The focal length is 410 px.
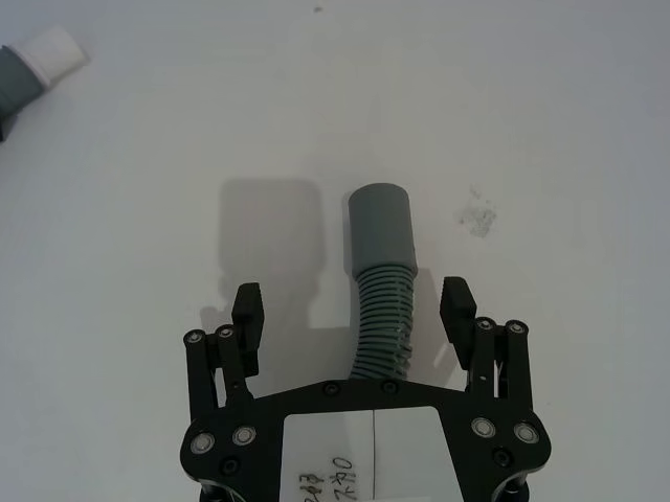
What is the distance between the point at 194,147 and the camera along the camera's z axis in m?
0.213

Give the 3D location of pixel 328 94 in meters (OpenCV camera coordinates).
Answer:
(-0.005, -0.087, 0.228)

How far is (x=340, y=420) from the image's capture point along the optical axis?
109 millimetres

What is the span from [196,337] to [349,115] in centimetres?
14.2

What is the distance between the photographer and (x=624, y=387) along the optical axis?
7.03 inches

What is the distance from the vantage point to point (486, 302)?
0.190m

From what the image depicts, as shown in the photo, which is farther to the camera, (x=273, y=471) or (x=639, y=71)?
(x=639, y=71)

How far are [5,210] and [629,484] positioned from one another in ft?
0.990

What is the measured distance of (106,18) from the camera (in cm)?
24.2

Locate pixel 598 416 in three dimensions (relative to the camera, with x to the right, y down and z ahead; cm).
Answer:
(11.2, 7.1, 17.4)

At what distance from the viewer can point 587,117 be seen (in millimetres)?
230

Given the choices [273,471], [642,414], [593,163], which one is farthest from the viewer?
[593,163]

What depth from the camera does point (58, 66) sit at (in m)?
0.225

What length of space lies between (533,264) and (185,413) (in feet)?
0.560

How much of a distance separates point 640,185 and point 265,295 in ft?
0.666

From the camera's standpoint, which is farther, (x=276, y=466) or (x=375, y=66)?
(x=375, y=66)

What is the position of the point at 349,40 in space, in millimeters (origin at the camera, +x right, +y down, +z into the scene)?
(7, -125, 243)

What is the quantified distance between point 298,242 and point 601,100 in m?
0.193

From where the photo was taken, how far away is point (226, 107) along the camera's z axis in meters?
0.223

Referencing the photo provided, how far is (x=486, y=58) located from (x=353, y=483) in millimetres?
240

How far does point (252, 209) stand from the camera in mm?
202

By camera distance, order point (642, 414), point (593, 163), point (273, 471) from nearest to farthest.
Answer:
point (273, 471)
point (642, 414)
point (593, 163)
